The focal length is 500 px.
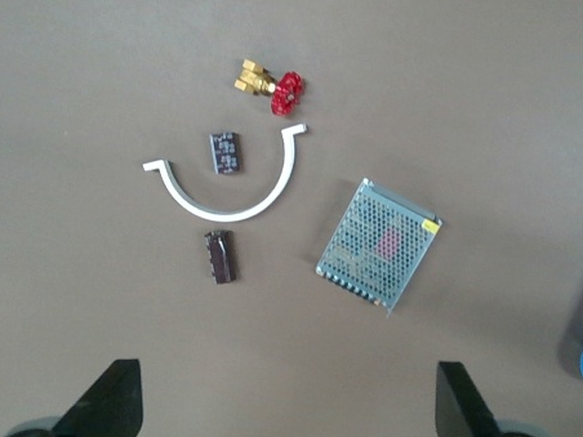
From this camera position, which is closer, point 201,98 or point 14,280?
point 201,98

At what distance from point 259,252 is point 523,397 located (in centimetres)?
38.0

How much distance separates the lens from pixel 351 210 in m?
0.568

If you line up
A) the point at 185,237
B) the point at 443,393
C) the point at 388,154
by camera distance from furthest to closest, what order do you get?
1. the point at 185,237
2. the point at 388,154
3. the point at 443,393

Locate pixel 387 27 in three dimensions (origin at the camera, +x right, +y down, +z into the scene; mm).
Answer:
(110, -219, 558)

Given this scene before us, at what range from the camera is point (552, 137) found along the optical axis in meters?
0.557

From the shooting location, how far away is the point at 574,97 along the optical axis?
1.792ft

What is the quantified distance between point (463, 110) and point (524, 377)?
0.341 m

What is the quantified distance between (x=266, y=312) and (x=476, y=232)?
0.278m

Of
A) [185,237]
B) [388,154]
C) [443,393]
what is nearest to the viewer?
[443,393]

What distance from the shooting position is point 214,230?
629mm

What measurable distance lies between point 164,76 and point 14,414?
507 mm

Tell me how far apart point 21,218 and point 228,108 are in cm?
30.7

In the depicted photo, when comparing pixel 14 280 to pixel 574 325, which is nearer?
pixel 574 325

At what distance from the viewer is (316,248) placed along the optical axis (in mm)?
618

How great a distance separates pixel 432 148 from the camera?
57.7 centimetres

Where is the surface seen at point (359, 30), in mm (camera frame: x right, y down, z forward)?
(78, -217, 563)

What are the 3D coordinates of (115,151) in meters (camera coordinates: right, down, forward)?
(-0.217, -0.083, 0.627)

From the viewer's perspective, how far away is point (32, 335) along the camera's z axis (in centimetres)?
68.8

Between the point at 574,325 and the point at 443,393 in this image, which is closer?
the point at 443,393

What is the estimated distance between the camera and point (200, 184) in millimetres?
621

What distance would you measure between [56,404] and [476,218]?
0.608 meters

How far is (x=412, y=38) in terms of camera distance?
1.827 feet
